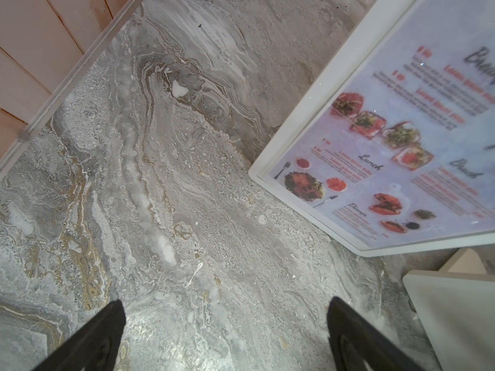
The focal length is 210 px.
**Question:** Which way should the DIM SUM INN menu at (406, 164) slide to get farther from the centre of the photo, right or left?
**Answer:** Right.

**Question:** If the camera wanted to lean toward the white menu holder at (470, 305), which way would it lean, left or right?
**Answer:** Right.

